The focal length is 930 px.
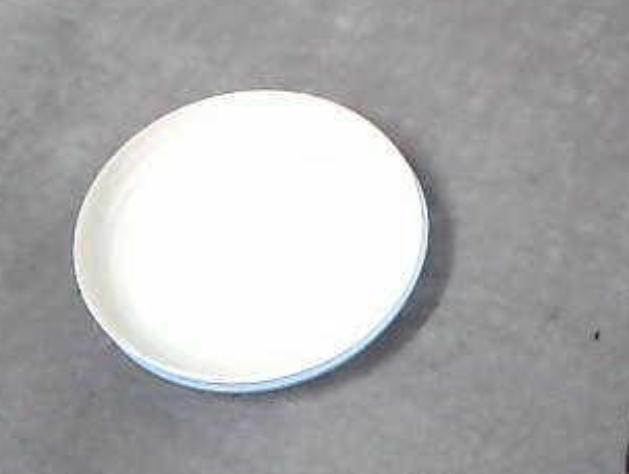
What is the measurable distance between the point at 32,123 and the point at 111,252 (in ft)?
0.487

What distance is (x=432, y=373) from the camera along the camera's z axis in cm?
49.3

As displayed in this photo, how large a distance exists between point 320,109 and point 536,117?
5.27 inches

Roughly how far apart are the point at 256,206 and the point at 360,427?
0.158 meters

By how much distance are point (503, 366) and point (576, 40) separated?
24.4 cm

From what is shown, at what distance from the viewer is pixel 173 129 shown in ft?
1.990

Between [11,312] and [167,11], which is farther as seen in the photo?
[167,11]

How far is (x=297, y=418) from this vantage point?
19.35 inches

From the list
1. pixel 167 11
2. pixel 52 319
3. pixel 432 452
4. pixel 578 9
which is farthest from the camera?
pixel 167 11

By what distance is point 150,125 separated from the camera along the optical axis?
605 mm

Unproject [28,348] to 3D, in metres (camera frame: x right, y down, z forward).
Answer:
(-0.169, 0.065, 0.548)

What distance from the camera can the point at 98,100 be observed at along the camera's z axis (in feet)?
2.171

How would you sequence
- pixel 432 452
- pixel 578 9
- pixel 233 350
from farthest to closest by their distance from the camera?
pixel 578 9, pixel 233 350, pixel 432 452

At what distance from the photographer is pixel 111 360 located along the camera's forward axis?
0.534 m

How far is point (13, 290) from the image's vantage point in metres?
0.575

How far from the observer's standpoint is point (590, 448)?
0.456 metres

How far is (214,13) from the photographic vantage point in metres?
0.695

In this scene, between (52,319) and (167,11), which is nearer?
(52,319)

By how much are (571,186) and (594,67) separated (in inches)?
3.83

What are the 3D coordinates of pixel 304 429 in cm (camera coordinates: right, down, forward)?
(-0.5, 10.0, 48.7)

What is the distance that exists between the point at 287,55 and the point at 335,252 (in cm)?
18.3

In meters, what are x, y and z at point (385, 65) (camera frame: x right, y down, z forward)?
(0.048, -0.116, 0.634)

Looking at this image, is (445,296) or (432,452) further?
(445,296)
